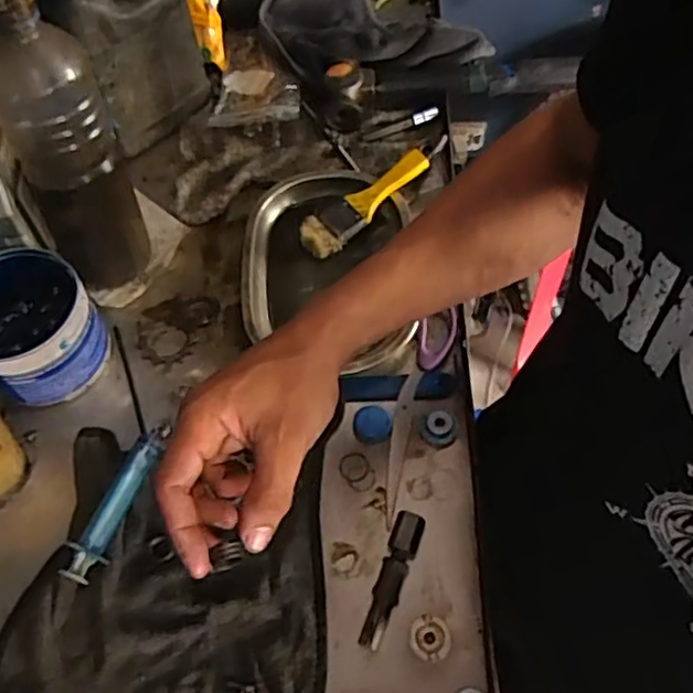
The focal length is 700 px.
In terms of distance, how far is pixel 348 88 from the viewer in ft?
2.33

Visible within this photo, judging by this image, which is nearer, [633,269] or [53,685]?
[633,269]

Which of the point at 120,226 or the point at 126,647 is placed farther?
the point at 120,226

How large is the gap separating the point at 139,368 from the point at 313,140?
0.30 m

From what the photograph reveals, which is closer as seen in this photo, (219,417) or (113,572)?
(219,417)

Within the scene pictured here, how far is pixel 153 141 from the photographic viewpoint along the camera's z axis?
0.73 metres

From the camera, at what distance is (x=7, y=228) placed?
53.9 centimetres

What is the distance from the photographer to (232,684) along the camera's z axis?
0.49 metres

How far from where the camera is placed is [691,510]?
24.5cm

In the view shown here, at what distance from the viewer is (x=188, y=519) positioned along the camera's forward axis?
0.37 m

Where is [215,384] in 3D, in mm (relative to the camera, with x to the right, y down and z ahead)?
(-71, 20, 379)

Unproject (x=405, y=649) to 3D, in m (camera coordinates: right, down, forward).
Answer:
(0.041, 0.211, 0.499)

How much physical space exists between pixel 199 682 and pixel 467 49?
63.4cm

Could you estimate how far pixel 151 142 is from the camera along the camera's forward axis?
2.389 ft

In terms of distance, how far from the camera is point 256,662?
493 mm

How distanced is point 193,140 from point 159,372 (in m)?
0.27

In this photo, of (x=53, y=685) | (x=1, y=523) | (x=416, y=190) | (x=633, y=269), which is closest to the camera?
(x=633, y=269)

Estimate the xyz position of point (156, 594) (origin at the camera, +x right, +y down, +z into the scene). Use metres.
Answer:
(-0.139, 0.180, 0.516)

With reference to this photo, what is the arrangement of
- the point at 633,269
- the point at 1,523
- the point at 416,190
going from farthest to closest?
1. the point at 416,190
2. the point at 1,523
3. the point at 633,269

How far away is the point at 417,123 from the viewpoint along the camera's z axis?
72.7cm

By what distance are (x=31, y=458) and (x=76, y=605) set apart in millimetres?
130

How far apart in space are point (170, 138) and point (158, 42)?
0.11 m

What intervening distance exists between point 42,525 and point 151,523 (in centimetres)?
9.6
